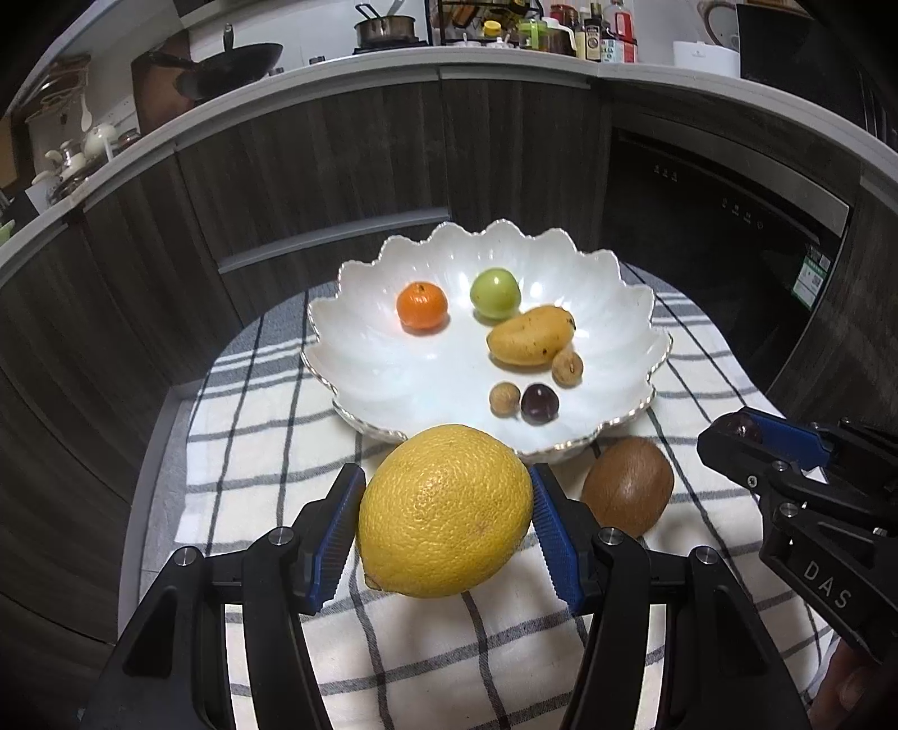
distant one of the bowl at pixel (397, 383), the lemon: The bowl
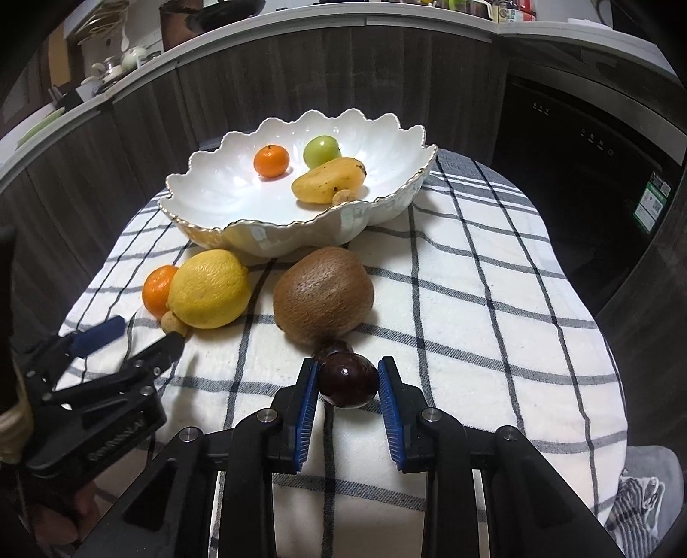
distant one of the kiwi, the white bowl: The white bowl
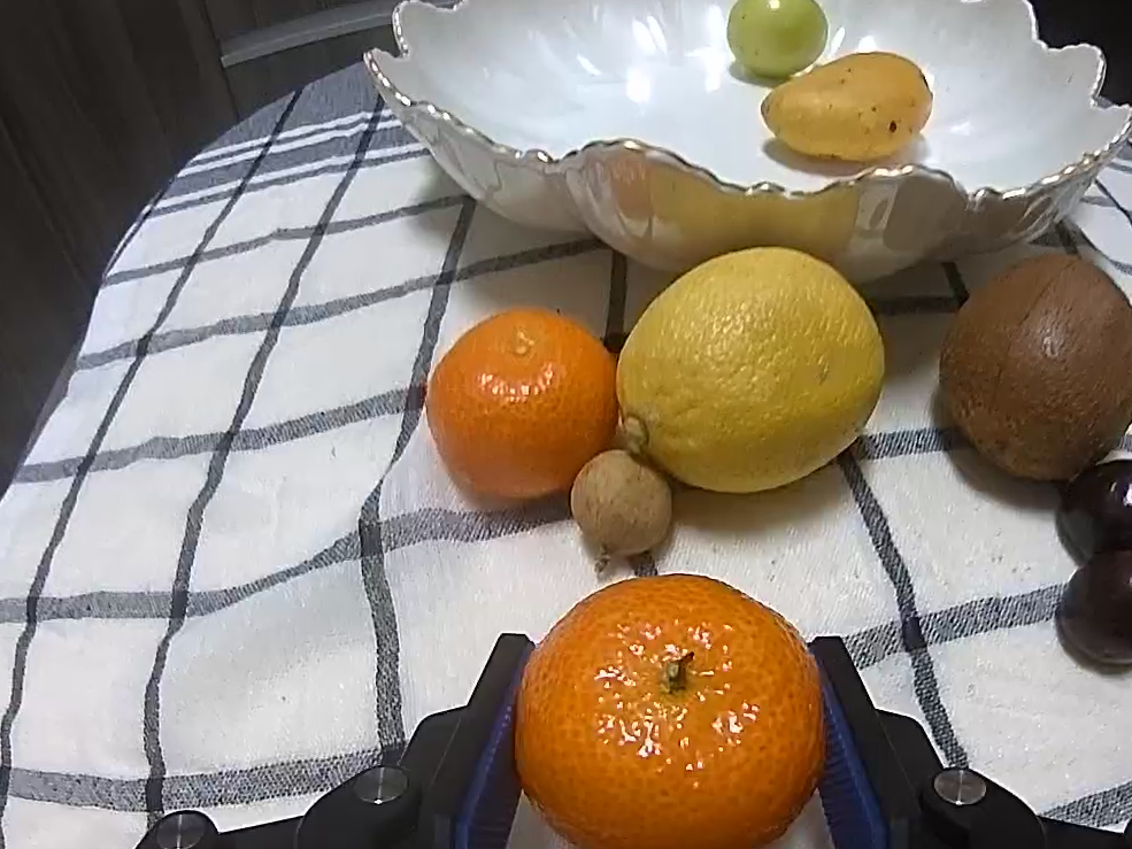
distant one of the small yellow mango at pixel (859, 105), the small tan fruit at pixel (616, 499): The small yellow mango
